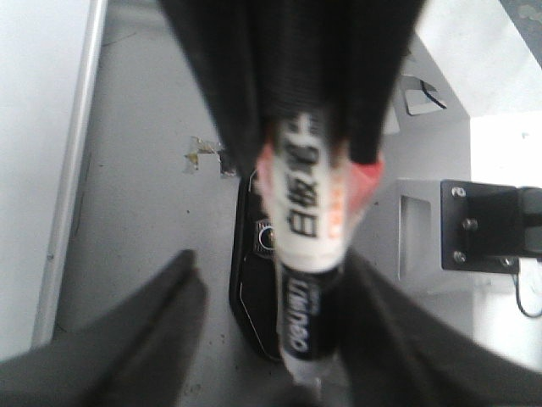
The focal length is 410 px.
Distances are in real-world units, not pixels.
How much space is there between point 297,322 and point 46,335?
33.2 centimetres

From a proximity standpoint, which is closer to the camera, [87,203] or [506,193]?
[506,193]

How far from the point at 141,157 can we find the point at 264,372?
0.609 metres

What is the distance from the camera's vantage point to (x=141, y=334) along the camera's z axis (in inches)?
2.99

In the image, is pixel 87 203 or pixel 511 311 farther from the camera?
pixel 87 203

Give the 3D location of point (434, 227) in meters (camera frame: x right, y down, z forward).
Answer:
(0.138, 0.037, 0.355)

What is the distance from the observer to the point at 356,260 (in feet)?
0.350

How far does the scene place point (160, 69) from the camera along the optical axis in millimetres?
1097

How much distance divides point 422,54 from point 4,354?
1.515 ft

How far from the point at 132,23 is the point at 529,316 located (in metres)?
1.082

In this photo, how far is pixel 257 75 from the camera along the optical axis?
64mm

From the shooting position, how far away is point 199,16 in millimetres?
56

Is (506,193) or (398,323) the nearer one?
(398,323)

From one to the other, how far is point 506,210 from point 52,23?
39.3 centimetres

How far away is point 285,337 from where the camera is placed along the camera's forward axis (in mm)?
105

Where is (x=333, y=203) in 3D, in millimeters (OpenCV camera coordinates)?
(12, 4, 82)

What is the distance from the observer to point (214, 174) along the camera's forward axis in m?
1.074

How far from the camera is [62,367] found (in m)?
0.065

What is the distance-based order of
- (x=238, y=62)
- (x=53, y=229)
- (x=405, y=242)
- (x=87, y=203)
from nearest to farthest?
(x=238, y=62), (x=53, y=229), (x=405, y=242), (x=87, y=203)

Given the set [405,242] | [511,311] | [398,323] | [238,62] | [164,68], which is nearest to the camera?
[238,62]

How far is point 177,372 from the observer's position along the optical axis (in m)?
0.102

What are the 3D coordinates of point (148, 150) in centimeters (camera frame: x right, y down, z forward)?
(-31.2, -8.6, 105.6)

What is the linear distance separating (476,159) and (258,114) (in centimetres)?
45.3
